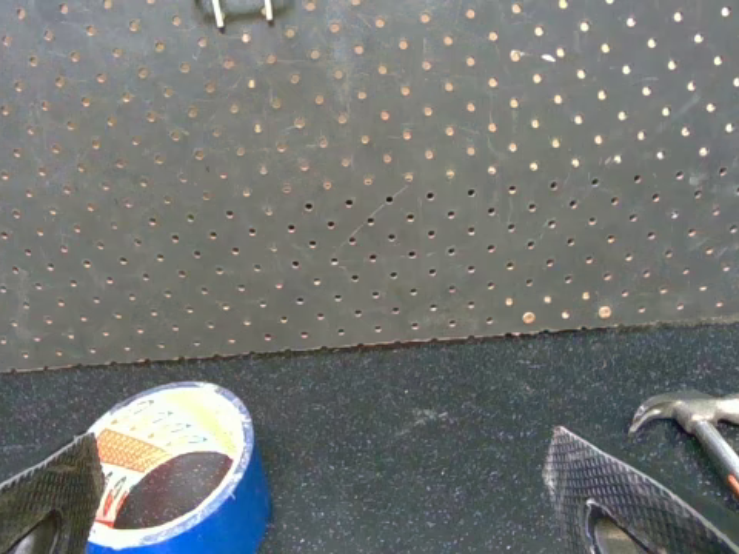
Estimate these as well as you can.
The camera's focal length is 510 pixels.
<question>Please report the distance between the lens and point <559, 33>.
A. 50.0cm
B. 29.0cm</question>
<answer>B</answer>
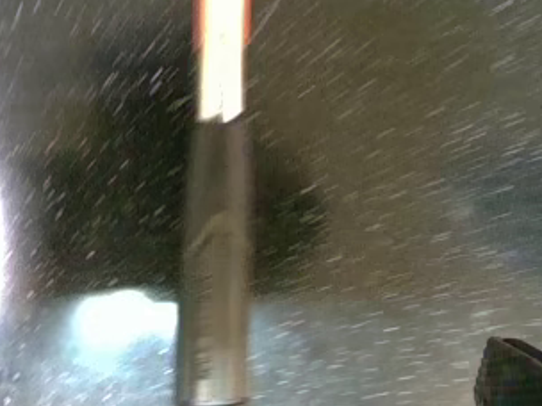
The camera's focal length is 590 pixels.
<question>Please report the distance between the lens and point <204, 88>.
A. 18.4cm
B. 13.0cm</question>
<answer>B</answer>
